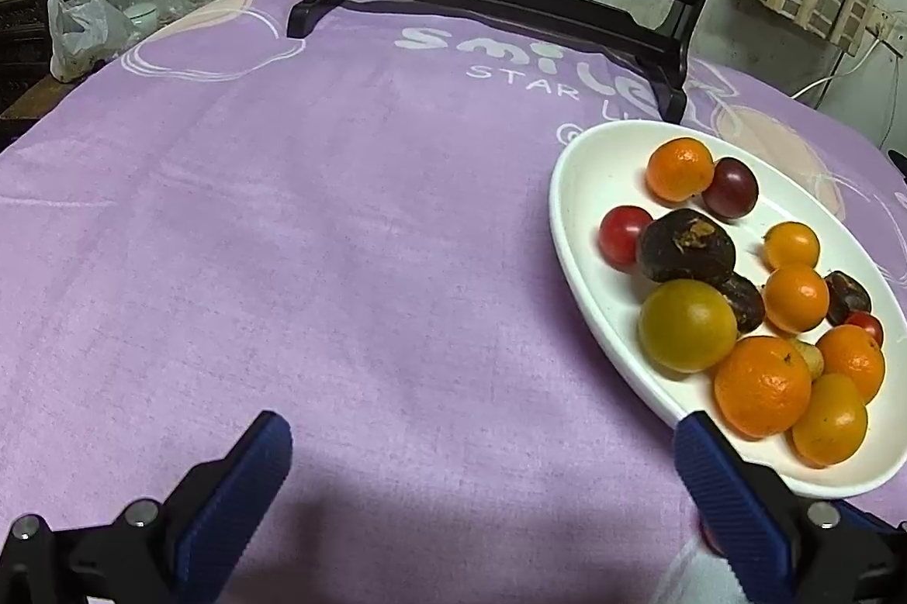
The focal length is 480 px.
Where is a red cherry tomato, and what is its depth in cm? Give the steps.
Position in the image: (621, 229)
Edge pixels: (609, 263), (633, 205)
Apparent size = √((633 - 609)² + (263 - 205)²) = 63 px
Physical size ≈ 3.0 cm
Distance from the camera = focal length × physical size / apparent size = 480 × 3.0 / 63 = 22.9 cm
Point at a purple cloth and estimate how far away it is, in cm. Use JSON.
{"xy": [246, 221], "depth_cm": 19.8}
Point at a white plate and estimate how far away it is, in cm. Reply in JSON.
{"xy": [599, 172], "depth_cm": 25.9}
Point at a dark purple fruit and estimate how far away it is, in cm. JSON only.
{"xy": [728, 197], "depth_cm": 26.6}
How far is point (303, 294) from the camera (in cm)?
18.2
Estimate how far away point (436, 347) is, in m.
0.183
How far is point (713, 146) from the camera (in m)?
0.300
